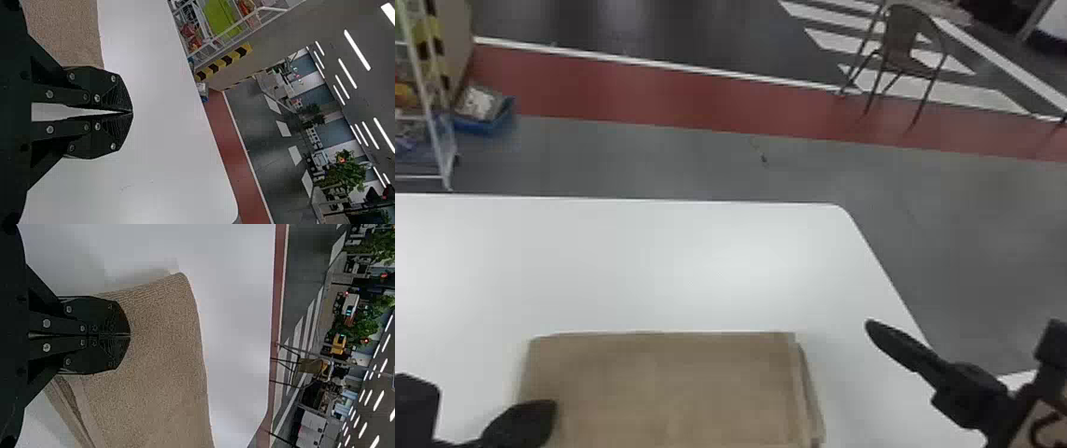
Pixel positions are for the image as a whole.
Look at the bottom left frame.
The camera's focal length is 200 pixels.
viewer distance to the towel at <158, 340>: 9 inches
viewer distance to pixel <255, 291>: 17 inches
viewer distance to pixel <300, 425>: 289 inches
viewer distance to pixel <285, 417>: 232 inches
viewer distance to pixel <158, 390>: 10 inches
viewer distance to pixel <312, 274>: 167 inches
